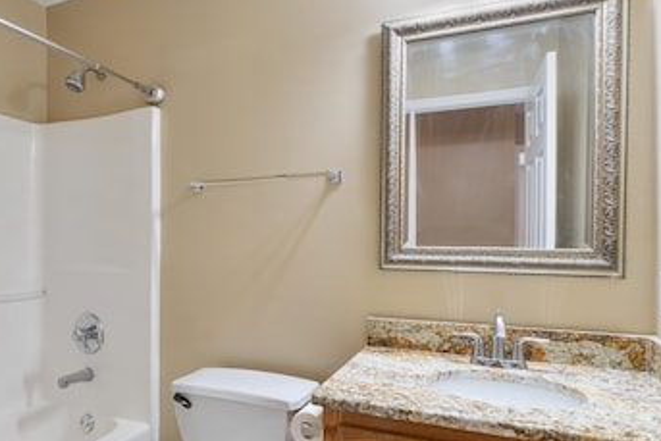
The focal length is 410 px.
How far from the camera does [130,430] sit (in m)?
1.54

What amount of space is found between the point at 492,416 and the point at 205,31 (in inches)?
66.0

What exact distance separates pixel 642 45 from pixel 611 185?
0.39 metres

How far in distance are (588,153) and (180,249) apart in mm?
1456

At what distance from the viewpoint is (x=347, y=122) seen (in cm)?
148

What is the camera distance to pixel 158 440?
65.3 inches

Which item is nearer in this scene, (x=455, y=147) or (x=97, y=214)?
(x=455, y=147)

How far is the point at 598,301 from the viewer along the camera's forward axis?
124 cm

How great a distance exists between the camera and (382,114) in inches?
56.4

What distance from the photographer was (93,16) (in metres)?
1.90

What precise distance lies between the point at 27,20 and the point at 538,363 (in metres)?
2.58

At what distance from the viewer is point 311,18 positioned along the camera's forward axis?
5.12ft

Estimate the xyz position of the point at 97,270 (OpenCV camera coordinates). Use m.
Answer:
(-1.06, 0.23, 1.76)

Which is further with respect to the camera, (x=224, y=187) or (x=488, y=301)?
(x=224, y=187)

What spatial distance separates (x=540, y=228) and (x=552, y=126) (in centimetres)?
30

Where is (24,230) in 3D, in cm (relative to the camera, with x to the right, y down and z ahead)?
(-143, 5, 180)

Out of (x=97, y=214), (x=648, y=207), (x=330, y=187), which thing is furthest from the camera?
(x=97, y=214)

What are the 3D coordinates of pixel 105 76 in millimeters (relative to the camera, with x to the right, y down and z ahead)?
(-1010, -631, 1781)

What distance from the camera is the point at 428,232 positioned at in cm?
138

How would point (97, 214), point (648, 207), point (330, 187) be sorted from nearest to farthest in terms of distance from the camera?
point (648, 207) → point (330, 187) → point (97, 214)

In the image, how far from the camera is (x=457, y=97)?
138cm

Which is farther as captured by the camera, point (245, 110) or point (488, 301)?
point (245, 110)

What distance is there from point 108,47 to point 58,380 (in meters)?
1.51
